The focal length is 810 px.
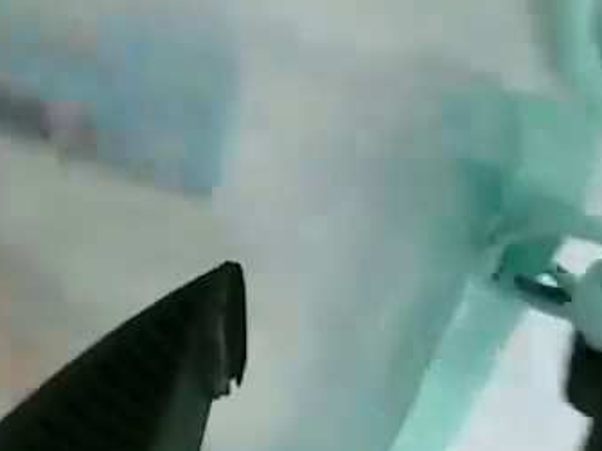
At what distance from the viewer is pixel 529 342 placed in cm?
17.2

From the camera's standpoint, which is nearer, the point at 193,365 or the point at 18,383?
the point at 193,365

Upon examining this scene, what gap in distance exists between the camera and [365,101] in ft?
0.474

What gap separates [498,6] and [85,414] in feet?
0.299

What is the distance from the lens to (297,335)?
17.4 cm

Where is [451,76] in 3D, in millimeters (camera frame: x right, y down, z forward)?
(27, -26, 142)

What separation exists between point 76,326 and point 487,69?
9.9cm

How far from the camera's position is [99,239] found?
161 mm

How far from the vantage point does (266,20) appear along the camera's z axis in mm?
137

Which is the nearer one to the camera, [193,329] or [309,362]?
[193,329]

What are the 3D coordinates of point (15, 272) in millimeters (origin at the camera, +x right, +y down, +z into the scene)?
(-58, 9, 164)

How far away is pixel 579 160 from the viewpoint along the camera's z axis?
148 mm

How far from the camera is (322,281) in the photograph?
0.166 metres

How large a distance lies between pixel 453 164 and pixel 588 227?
2.6 centimetres

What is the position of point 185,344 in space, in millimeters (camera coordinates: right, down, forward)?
(-16, 17, 116)

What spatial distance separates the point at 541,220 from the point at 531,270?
11 mm

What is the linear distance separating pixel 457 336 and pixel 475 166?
0.041m

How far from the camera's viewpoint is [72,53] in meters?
0.140

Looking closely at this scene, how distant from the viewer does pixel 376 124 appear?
0.482 ft

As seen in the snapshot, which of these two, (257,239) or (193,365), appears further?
(257,239)

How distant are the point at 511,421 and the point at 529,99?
8.0 centimetres
